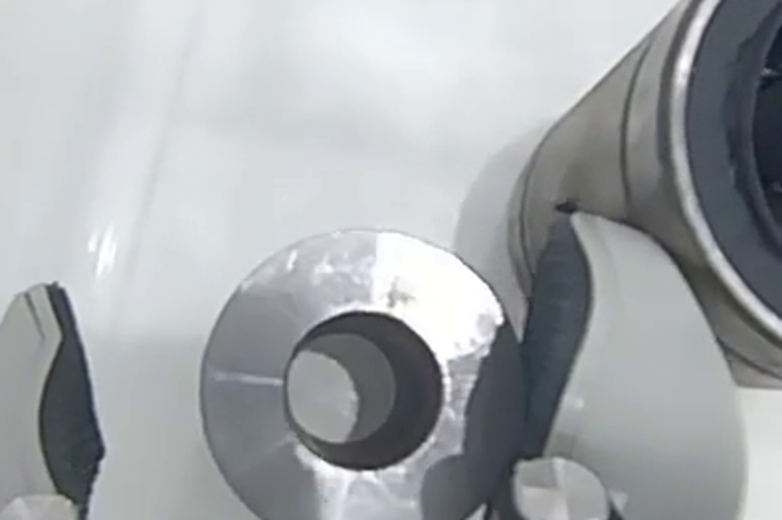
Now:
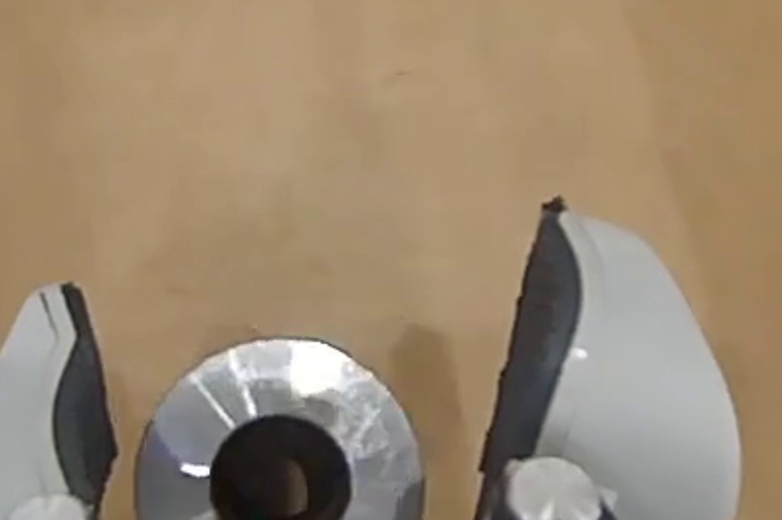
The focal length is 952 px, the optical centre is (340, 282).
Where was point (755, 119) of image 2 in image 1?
out of view
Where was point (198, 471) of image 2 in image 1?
moved
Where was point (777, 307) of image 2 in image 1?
out of view
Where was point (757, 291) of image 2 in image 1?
out of view
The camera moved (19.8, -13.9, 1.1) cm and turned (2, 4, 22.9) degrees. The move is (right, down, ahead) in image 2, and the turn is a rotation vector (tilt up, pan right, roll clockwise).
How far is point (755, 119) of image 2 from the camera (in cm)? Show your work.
In image 1: out of view, so can't triangulate
Depth ≈ 18.2 cm
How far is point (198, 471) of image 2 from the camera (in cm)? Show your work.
In image 1: it moved, so can't triangulate
Depth ≈ 12.0 cm
